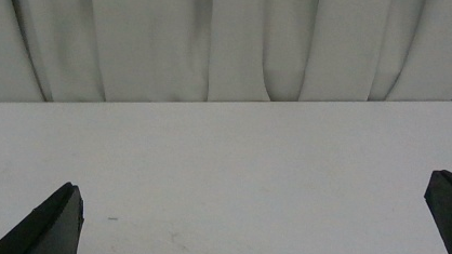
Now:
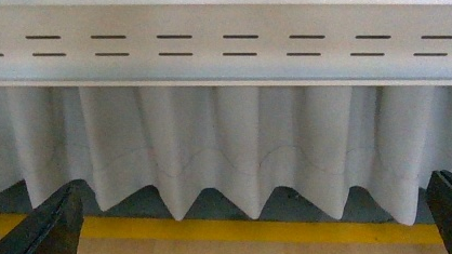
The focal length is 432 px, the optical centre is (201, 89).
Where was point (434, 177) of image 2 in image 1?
on the gripper
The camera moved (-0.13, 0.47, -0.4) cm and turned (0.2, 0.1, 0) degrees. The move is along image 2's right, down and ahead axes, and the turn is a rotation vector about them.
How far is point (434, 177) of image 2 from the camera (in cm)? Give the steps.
Same point in image 1: it moves with the camera, so can't triangulate
Depth by eye ~ 9.9 cm
